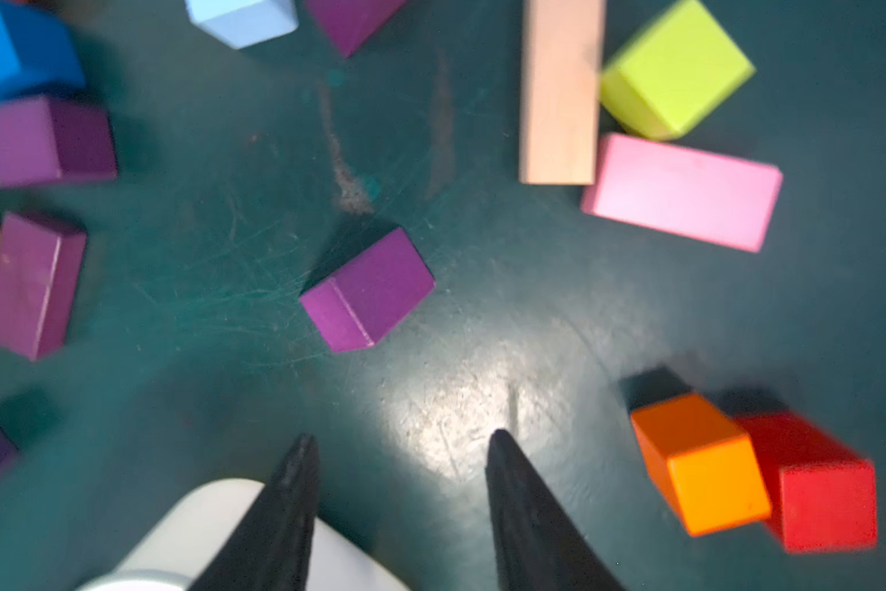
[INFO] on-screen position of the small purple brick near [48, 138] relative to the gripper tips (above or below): above
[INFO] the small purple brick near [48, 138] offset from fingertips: 5 in to the left; 2 in up; 4 in forward
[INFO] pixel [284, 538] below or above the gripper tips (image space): below
